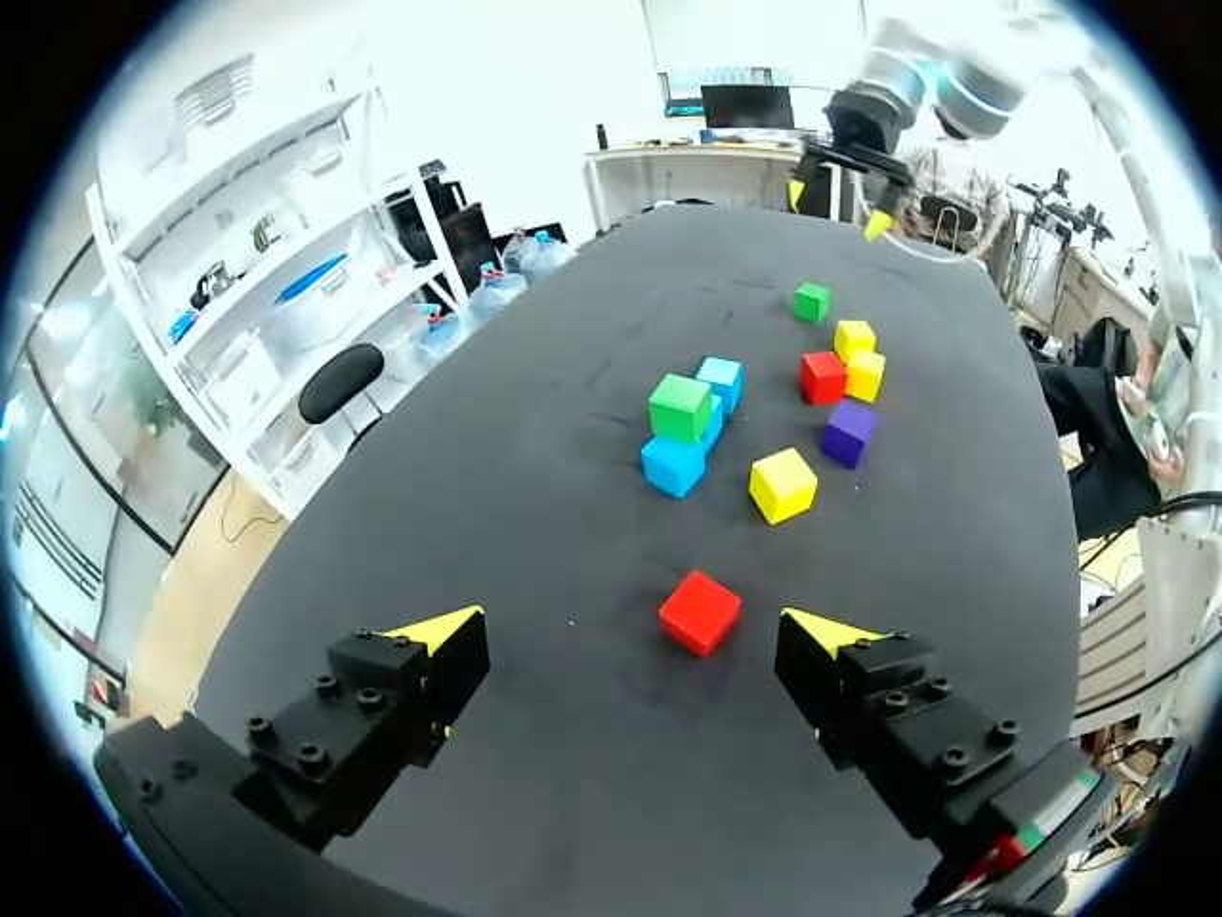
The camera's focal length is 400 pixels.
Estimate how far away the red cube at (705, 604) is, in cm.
19.7
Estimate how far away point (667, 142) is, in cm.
211.2
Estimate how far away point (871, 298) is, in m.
0.398
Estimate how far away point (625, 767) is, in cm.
16.3
